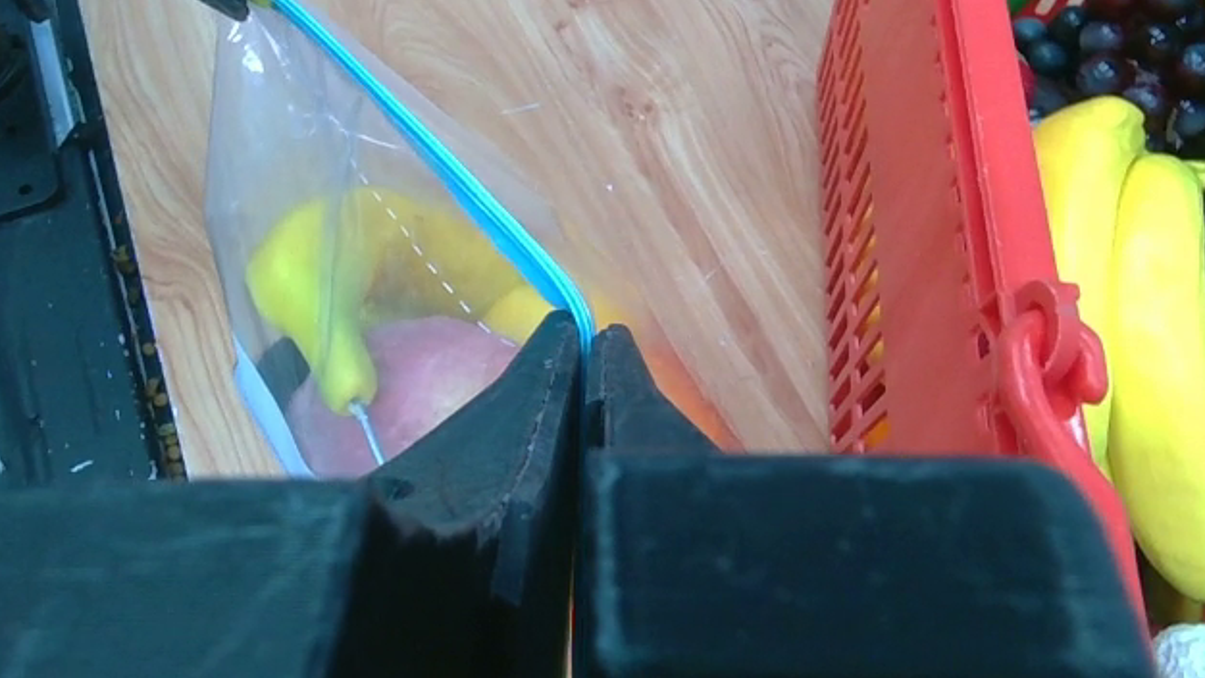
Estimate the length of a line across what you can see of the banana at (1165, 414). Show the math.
Physical span ≈ 14.9 cm
Opposite edges: (1134, 162), (1188, 596)
Apparent span = √((1188 - 1134)² + (596 - 162)²) = 437 px
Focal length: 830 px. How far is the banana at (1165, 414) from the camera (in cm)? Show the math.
Depth = focal length · physical span / apparent span = 830 · 14.9 / 437 = 28.3 cm
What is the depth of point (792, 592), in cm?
3.1
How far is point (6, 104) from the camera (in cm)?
43.7
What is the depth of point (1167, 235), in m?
0.281
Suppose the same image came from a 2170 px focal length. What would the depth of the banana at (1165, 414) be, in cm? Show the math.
Depth = focal length · physical span / apparent span = 2170 · 14.9 / 437 = 74.0 cm
